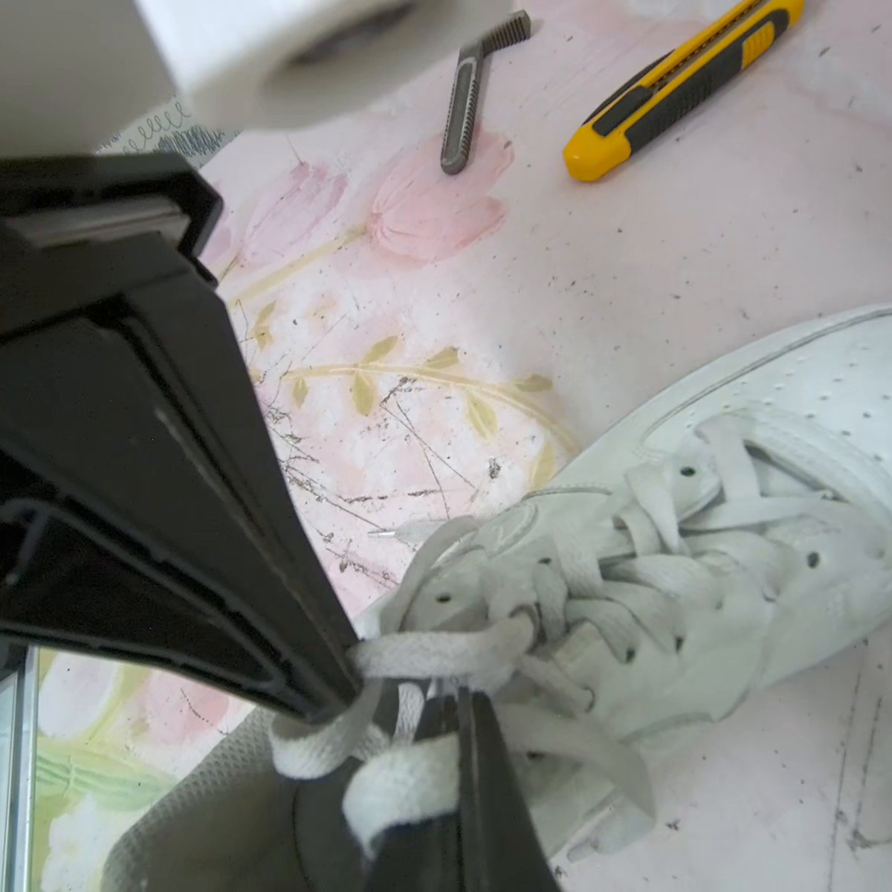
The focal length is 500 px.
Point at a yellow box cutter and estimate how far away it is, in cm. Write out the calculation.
Location: (673, 85)
Endpoints: (662, 56), (699, 102)
Size in pixels = √((699 − 662)² + (102 − 56)²) = 59 px
Physical size ≈ 3.2 cm
Distance = focal length × physical size / size in pixels = 500 × 3.2 / 59 = 27.1 cm
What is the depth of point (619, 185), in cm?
27.4
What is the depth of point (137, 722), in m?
0.275
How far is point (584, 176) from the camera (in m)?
0.278
